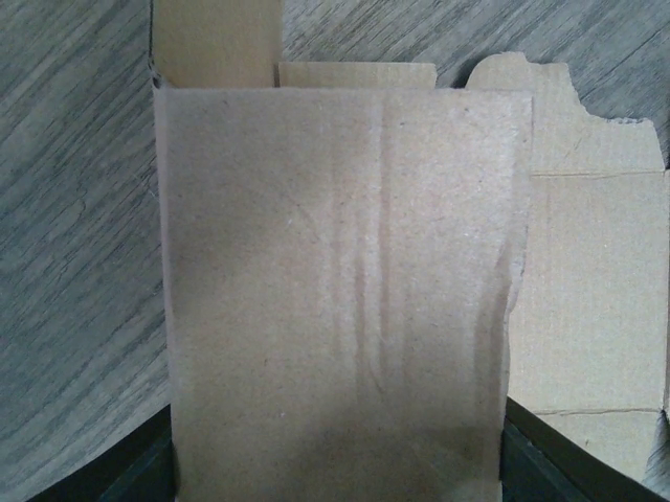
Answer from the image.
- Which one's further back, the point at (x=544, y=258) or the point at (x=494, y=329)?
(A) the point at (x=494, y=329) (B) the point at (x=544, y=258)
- B
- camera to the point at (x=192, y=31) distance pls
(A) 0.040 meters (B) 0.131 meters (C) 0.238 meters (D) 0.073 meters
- D
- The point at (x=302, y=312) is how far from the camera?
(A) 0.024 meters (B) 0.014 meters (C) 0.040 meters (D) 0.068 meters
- D
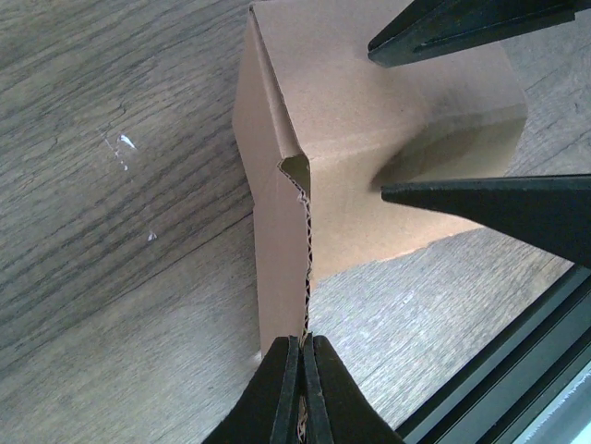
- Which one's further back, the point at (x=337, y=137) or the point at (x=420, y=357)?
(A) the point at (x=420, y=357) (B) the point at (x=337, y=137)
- A
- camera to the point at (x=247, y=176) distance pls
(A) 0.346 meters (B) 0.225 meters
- B
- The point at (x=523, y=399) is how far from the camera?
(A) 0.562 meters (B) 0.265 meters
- B
